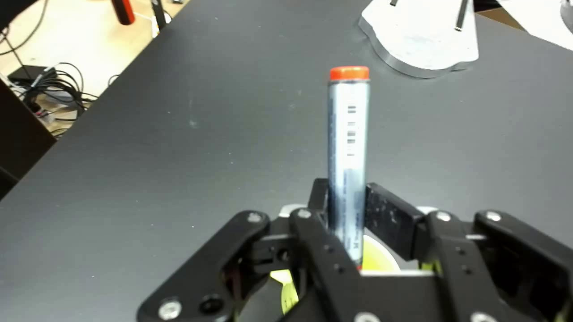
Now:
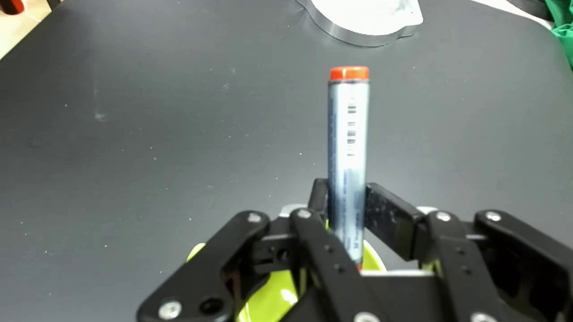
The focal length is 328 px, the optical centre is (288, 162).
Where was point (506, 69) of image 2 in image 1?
[555, 109]
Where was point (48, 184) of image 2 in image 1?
[155, 174]
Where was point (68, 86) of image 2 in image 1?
[171, 96]
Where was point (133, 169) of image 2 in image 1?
[215, 169]
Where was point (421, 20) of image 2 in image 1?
[476, 57]
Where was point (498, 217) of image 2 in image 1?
on the gripper
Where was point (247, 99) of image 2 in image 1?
[309, 118]
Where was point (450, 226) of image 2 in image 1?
on the gripper
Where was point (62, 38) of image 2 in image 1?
[167, 54]
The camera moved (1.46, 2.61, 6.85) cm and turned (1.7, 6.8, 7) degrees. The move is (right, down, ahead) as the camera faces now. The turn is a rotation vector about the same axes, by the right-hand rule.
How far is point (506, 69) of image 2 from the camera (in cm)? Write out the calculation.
Match in image 1: (555, 109)
Lens distortion: small
Corrected for the turn = (555, 109) rotated by (-1.7, -6.8, -7) degrees = (488, 96)
Parallax in y = 96 − 69 = 27 px
Pixels from centre = 96 − 162 = -66 px
Depth = (focal length × move down − pixels from centre × move ahead) / parallax = (328 × 2.61 − (-66) × 6.85) / 27 = (856.08 − (-452.1)) / 27 = 1308.18 / 27 = 48.5 cm
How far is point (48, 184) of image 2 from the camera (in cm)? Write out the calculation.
Match in image 1: (155, 174)
Lens distortion: small
Corrected for the turn = (155, 174) rotated by (-1.7, -6.8, -7) degrees = (110, 204)
Parallax in x = 110 − 48 = 62 px
Pixels from centre = 110 − 288 = -178 px
Depth = (focal length × move right − pixels from centre × move ahead) / parallax = (328 × 1.46 − (-178) × 6.85) / 62 = (478.88 − (-1219.3)) / 62 = 1698.18 / 62 = 27.4 cm
